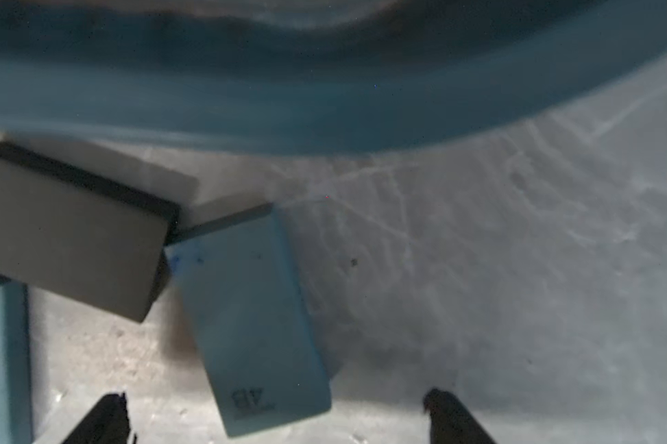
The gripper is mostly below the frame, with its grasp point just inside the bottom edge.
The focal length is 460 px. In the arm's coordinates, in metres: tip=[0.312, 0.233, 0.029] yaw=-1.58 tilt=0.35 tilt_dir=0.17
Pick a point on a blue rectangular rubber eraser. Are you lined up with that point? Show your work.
Blue rectangular rubber eraser: pixel (247, 318)
Spot straight below the gripper: (283, 400)
Gap right in the picture ~ -0.008 m
Gap up in the picture ~ 0.017 m
Picture right, in the arm's axes = (cos(yaw), sin(yaw)) = (cos(-1.58), sin(-1.58)) = (-0.009, -1.000)
Picture up, in the arm's axes = (-sin(yaw), cos(yaw)) = (1.000, -0.009)
Move = gap right * picture right + gap up * picture up = -0.008 * (-0.009, -1.000) + 0.017 * (1.000, -0.009) = (0.017, 0.008) m
Goal = tip + move = (0.312, 0.233) + (0.017, 0.008) = (0.329, 0.241) m
Distance to move = sqrt(0.017**2 + 0.008**2) = 0.019 m
Lined up (within 0.02 m)? 0.019 < 0.02, so yes
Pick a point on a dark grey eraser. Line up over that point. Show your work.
Dark grey eraser: pixel (62, 232)
Spot straight below the gripper: (283, 400)
Gap right in the picture ~ -0.048 m
Gap up in the picture ~ 0.035 m
Picture right, in the arm's axes = (cos(yaw), sin(yaw)) = (cos(-1.58), sin(-1.58)) = (-0.009, -1.000)
Picture up, in the arm's axes = (-sin(yaw), cos(yaw)) = (1.000, -0.009)
Move = gap right * picture right + gap up * picture up = -0.048 * (-0.009, -1.000) + 0.035 * (1.000, -0.009) = (0.035, 0.048) m
Goal = tip + move = (0.312, 0.233) + (0.035, 0.048) = (0.347, 0.281) m
Distance to move = sqrt(0.035**2 + 0.048**2) = 0.059 m
Lined up before the move (within 0.02 m)? 0.059 >= 0.02, so no
